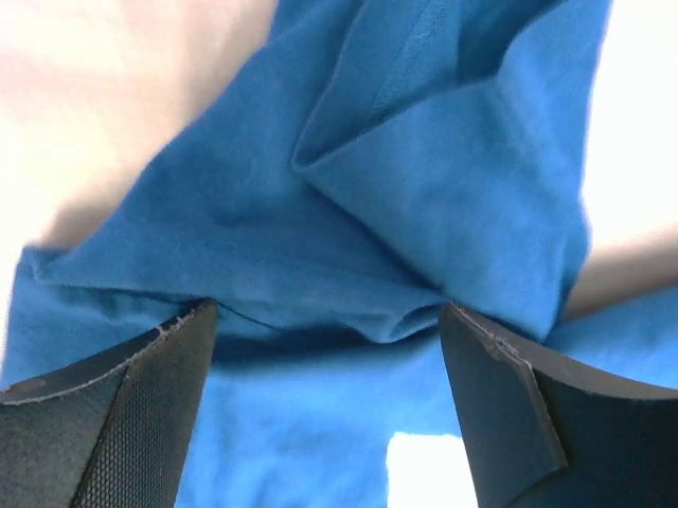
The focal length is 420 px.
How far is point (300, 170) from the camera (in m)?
0.130
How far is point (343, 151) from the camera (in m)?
0.128
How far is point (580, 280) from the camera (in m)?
0.175
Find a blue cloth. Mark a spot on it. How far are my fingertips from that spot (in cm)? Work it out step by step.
Where the fingertips would meet: at (330, 307), depth ≈ 14.9 cm
Blue cloth: at (382, 171), depth ≈ 13.1 cm
Forward = object depth − fingertip depth = 13.1 − 14.9 = -1.8 cm
Right of the fingertips ≈ 1.7 cm
Down from the fingertips ≈ -4.5 cm
Distance = √(forward² + right² + down²) = √((-1.8)² + 1.7² + (-4.5)²) = 5.1 cm
